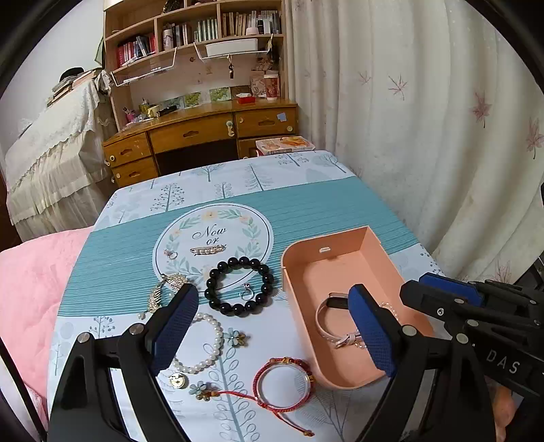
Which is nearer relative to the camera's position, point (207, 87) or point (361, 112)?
point (361, 112)

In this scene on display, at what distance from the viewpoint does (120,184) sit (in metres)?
1.071

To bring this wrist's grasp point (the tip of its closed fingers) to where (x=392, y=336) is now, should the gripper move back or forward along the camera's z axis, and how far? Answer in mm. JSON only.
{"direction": "back", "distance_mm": 65}

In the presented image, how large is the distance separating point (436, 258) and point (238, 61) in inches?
64.21

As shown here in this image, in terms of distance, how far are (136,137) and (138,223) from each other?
35.31 inches

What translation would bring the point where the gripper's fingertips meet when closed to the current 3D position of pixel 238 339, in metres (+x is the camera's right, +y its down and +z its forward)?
(-0.035, 0.086, 0.076)

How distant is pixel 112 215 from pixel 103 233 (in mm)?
68

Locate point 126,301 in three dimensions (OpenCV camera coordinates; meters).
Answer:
(-0.213, 0.105, 0.243)

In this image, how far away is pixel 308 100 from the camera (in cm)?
94.0

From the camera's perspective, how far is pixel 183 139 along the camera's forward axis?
100.6cm

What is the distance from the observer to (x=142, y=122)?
3.624 ft

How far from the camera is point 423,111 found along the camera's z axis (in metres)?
0.299

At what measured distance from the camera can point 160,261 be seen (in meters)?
0.300

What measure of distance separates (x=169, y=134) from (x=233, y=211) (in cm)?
91.3

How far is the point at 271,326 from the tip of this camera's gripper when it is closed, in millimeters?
117

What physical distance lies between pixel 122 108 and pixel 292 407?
5.715ft

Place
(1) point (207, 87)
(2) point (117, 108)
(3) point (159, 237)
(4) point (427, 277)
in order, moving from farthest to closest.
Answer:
(1) point (207, 87) → (2) point (117, 108) → (3) point (159, 237) → (4) point (427, 277)

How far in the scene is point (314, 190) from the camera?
424mm

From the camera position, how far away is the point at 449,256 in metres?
0.261

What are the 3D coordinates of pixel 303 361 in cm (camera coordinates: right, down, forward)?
(3.4, 13.7, 18.8)

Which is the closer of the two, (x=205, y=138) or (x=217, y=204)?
(x=217, y=204)

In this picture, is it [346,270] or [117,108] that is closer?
[346,270]

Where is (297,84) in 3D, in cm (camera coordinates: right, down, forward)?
(15.0, -82.5, 95.9)

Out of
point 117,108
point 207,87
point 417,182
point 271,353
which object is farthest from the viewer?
point 207,87

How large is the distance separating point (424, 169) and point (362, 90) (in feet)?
1.071

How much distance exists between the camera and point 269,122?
103.1 cm

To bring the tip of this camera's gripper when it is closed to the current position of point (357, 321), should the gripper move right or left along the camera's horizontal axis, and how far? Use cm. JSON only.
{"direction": "right", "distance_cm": 4.6}
